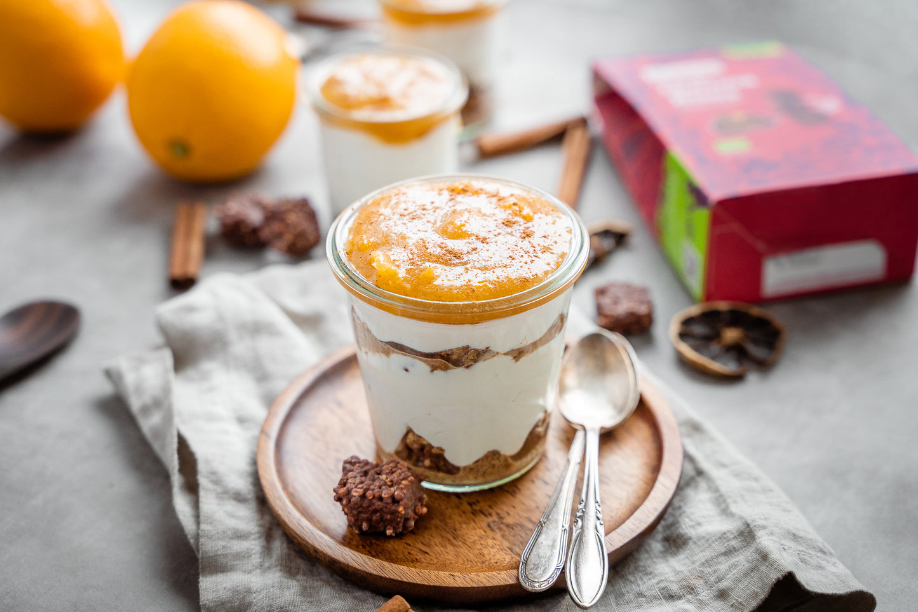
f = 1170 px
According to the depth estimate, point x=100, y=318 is 55.2cm from the camera.
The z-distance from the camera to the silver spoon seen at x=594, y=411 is 45.6cm.
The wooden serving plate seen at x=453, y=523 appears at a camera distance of 41.9cm.
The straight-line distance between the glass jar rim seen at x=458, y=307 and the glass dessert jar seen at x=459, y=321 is 0.6cm.
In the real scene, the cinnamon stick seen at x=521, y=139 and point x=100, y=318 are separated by 25.8cm, point to point.
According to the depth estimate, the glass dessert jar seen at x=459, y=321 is 38.7cm from the camera.
